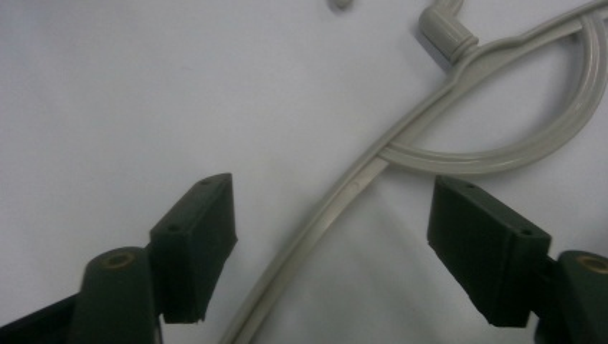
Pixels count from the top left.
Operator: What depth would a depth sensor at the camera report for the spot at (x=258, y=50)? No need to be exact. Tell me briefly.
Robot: The z-distance from the camera to the spot at (x=258, y=50) is 15 centimetres.
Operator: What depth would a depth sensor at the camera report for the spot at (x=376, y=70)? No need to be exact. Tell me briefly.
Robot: The z-distance from the camera to the spot at (x=376, y=70) is 14 centimetres.
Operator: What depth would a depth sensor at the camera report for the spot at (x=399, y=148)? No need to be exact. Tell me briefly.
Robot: The z-distance from the camera to the spot at (x=399, y=148) is 12 centimetres.
